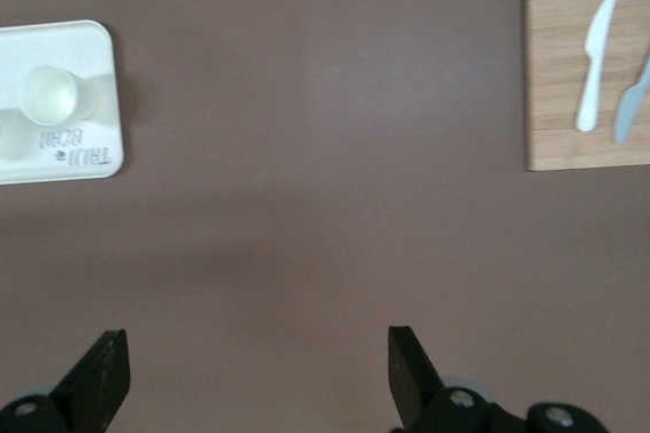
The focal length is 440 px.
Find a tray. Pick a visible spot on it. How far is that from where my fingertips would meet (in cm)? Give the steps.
Where the fingertips would meet: pixel (258, 335), depth ≈ 16.4 cm
Tray: pixel (83, 149), depth ≈ 63.2 cm
Forward = object depth - fingertip depth = 63.2 - 16.4 = 46.8 cm
Right of the fingertips ≈ -28.2 cm
Down from the fingertips ≈ -9.6 cm
Straight-line distance = √(forward² + right² + down²) = √(46.8² + (-28.2)² + (-9.6)²) = 55.5 cm
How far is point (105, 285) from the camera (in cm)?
65.5
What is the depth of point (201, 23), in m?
0.610
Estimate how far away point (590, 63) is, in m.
0.570
